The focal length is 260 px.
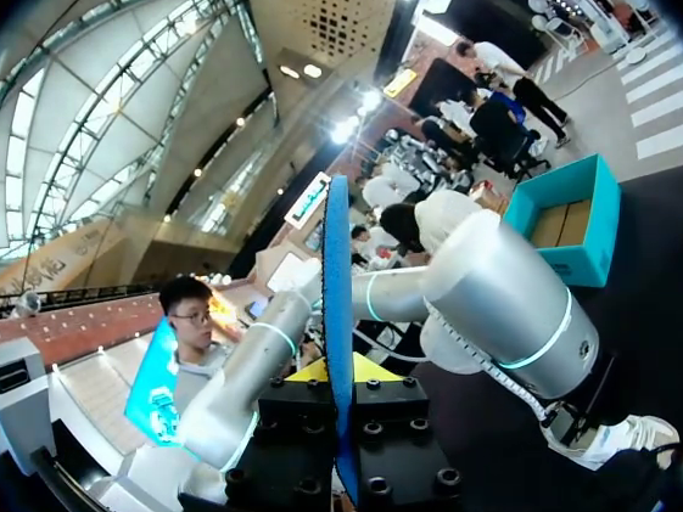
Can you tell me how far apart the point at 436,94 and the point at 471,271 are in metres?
6.116

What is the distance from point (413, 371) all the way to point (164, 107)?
18.157 ft

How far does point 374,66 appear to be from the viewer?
15.952ft

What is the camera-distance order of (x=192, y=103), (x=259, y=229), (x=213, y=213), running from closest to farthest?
(x=192, y=103)
(x=213, y=213)
(x=259, y=229)

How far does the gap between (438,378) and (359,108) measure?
20.846 ft

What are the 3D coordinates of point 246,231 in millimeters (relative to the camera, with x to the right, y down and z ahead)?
(-2787, -721, 7162)

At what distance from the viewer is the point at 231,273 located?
7.254 metres

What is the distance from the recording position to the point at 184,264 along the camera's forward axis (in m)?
5.853

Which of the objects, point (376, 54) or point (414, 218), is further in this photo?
point (376, 54)

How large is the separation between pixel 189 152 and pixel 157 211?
148.1 cm

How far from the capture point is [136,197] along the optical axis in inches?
154.16

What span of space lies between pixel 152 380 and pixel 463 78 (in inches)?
267.80

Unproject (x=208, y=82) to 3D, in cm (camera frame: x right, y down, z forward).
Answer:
(-269.6, -353.9, 379.6)

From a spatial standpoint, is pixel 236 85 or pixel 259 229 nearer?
pixel 236 85

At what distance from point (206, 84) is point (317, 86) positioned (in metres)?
2.809

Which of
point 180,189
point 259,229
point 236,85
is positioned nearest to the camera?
point 236,85

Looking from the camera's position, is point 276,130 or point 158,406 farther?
point 276,130

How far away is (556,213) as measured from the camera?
23.72 inches

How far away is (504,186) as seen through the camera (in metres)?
2.752

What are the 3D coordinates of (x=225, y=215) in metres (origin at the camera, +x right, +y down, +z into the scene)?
(-3.145, -1.100, 6.431)

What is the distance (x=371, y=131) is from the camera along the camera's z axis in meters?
5.702

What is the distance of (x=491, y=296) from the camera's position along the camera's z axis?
156mm

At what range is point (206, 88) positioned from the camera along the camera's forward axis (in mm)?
3854
